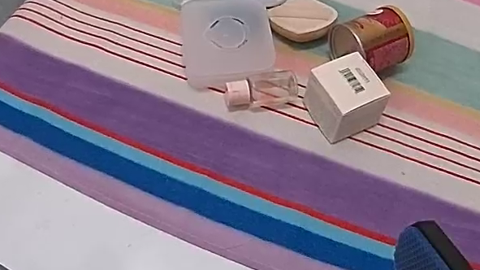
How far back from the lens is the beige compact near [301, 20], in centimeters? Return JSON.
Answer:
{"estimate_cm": 46.7}
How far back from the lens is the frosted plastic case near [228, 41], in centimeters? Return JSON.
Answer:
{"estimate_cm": 43.8}
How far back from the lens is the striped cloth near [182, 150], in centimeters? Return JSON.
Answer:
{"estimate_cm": 40.3}
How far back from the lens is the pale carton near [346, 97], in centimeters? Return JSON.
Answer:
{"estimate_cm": 37.9}
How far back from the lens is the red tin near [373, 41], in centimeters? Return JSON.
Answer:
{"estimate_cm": 41.0}
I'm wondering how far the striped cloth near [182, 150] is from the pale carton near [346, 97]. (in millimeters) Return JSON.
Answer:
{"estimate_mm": 138}
